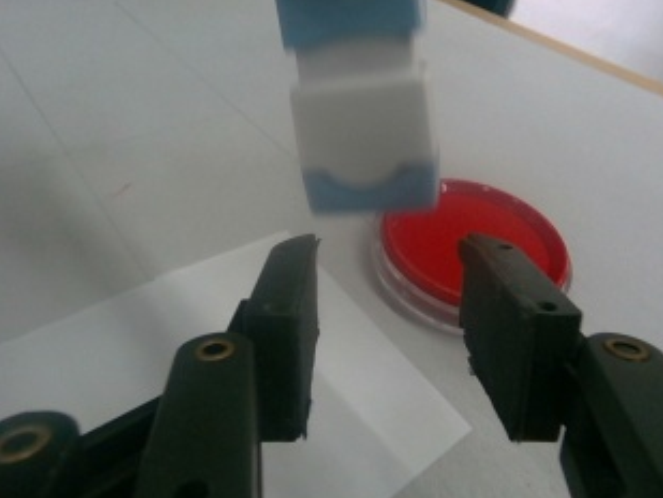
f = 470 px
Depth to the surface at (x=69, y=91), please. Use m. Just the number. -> 0.264
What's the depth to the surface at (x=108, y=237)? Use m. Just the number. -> 0.186
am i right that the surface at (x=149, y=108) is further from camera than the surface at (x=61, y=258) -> Yes
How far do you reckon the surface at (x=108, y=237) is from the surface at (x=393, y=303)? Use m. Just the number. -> 0.114
